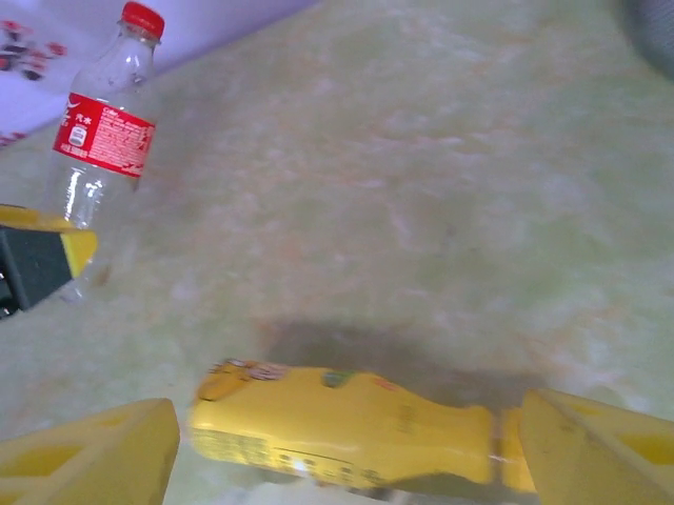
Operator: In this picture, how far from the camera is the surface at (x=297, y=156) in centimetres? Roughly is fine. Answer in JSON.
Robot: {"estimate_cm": 39}
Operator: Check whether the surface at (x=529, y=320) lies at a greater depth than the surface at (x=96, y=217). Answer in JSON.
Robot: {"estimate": false}
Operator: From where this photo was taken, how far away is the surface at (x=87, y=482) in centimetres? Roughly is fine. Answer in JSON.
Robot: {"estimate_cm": 6}
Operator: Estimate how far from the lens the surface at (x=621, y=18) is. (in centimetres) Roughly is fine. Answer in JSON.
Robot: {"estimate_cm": 29}
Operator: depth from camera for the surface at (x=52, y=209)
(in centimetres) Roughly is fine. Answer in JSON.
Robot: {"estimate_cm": 31}
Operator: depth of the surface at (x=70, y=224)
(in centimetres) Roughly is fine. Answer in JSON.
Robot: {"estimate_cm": 31}
